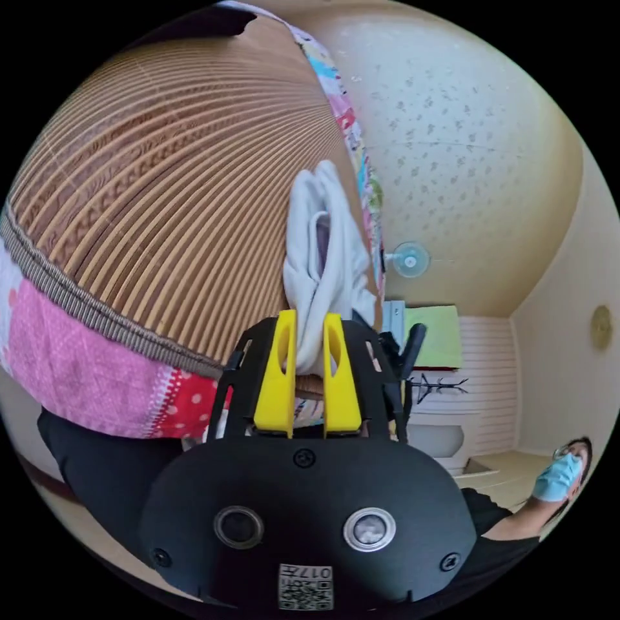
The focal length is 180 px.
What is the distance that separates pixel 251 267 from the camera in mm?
139

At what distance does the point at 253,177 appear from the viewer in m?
0.131

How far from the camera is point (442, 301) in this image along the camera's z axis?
216.0cm

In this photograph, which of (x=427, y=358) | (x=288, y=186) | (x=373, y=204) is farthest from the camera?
(x=427, y=358)

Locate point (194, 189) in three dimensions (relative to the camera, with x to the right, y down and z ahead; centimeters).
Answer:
(-7.7, -8.2, 8.6)

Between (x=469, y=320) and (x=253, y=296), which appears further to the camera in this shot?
(x=469, y=320)

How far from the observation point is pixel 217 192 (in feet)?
0.337

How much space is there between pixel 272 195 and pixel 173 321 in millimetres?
149

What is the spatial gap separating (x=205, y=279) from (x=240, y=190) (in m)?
0.082

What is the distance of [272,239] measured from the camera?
162 mm

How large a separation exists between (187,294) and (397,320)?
2435 mm

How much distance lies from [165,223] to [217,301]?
6.0 cm

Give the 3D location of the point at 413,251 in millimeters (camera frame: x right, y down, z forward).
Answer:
(865, -561, 1383)

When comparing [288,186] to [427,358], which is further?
[427,358]

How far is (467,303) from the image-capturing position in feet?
6.561

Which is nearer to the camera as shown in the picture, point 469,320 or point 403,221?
point 403,221

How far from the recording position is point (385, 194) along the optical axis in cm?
118.0

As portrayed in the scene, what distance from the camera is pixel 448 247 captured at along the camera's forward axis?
1.422 m

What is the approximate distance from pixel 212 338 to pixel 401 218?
5.608ft

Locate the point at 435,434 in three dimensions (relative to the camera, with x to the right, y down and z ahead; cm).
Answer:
(153.6, 147.5, 169.0)

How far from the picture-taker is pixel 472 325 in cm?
211.0

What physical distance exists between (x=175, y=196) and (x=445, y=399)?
9.066 ft

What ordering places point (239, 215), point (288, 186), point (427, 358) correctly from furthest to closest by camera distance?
1. point (427, 358)
2. point (288, 186)
3. point (239, 215)
